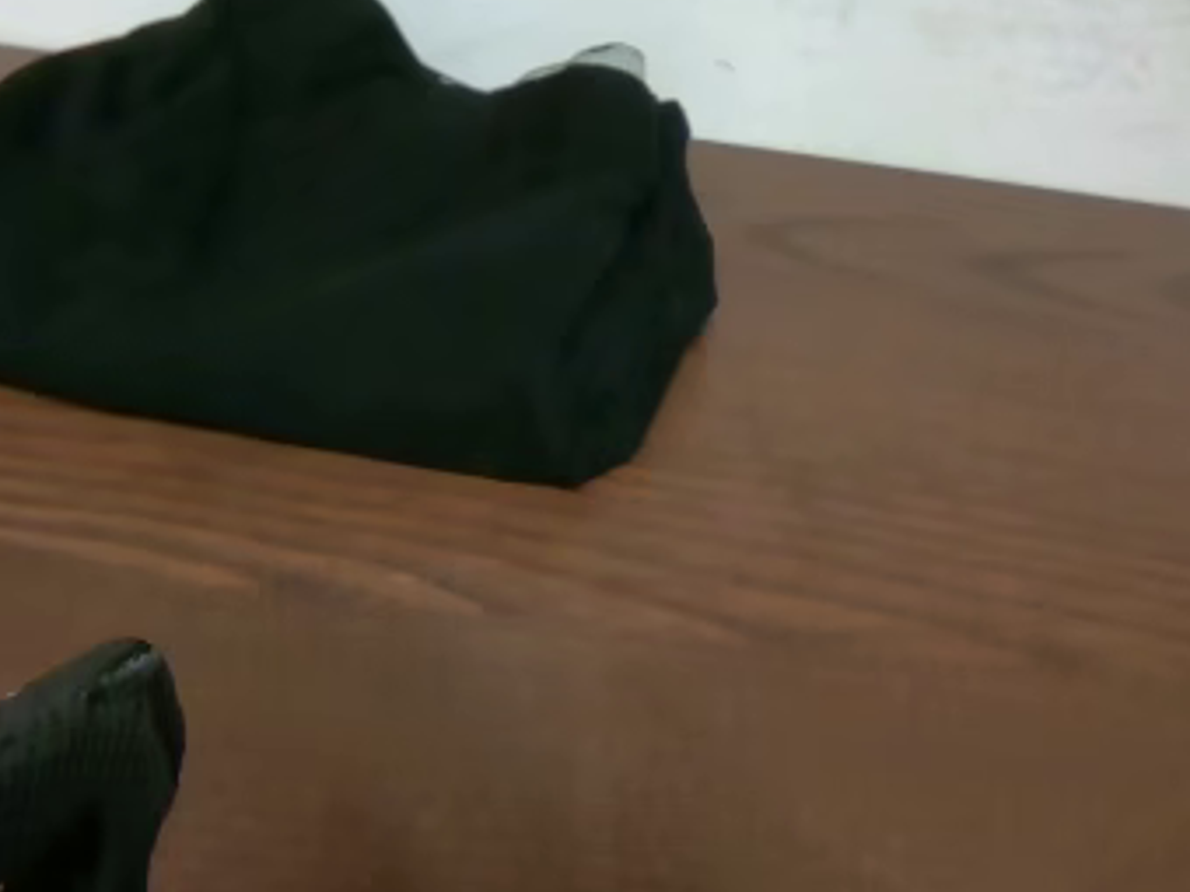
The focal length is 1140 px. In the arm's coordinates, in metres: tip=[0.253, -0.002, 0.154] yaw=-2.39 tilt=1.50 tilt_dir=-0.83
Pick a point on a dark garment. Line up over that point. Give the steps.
Dark garment: pixel (253, 236)
Spot straight below the gripper: below the picture
Offset right in the picture ≈ -0.147 m
Offset up in the picture ≈ 0.303 m
Picture right, in the arm's axes = (cos(yaw), sin(yaw)) = (cos(-2.39), sin(-2.39)) = (-0.731, -0.683)
Picture up, in the arm's axes = (-sin(yaw), cos(yaw)) = (0.683, -0.731)
Move = offset right · picture right + offset up · picture up = -0.147 · (-0.731, -0.683) + 0.303 · (0.683, -0.731) = (0.314, -0.121) m
Goal = tip + move = (0.253, -0.002) + (0.314, -0.121) = (0.567, -0.123) m
Length of the move = √(0.314² + (-0.121)²) = 0.337 m
Lined up to begin with (within 0.02 m)? 0.337 ≥ 0.02, so no
